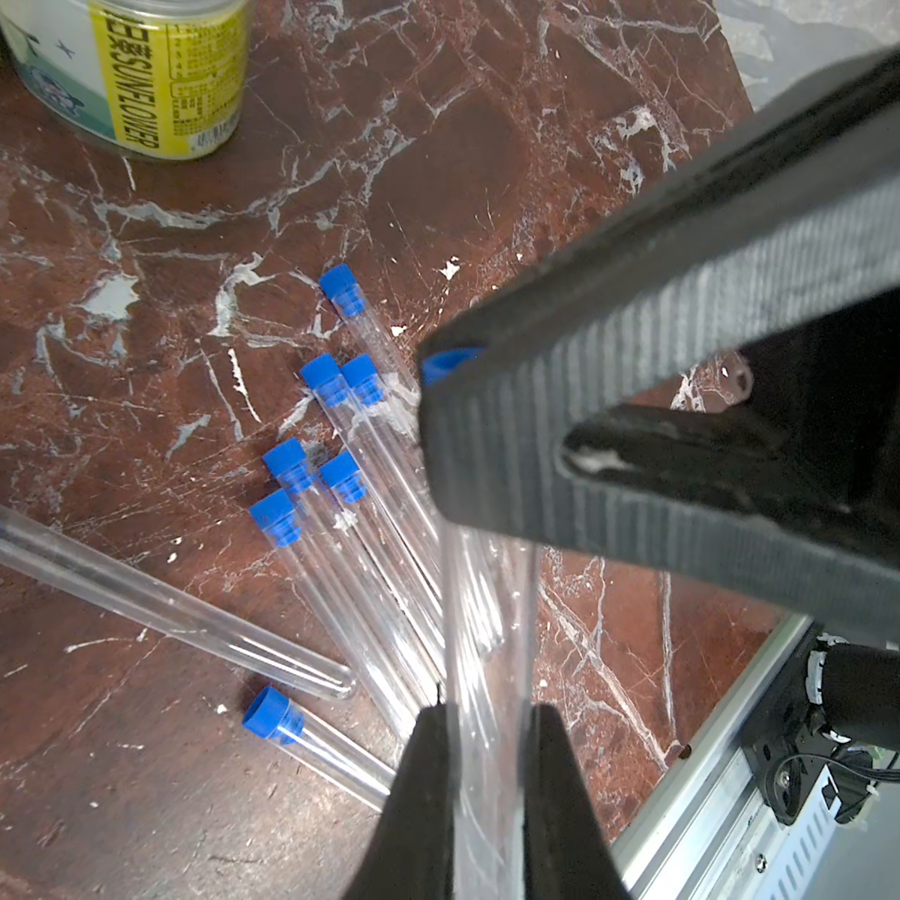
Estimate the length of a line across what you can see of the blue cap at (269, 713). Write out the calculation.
Actual size: about 2.2 cm
Edge pixels: (252, 702), (299, 734)
Apparent size = sqrt((299 - 252)^2 + (734 - 702)^2) = 57 px
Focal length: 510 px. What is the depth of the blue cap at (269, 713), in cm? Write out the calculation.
Depth = focal length * actual size / apparent size = 510 * 2.2 / 57 = 19.7 cm
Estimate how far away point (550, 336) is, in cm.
5.0
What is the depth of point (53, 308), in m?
0.190
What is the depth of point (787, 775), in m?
0.345
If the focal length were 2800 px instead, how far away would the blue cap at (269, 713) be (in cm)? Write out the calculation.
Depth = focal length * actual size / apparent size = 2800 * 2.2 / 57 = 108.1 cm
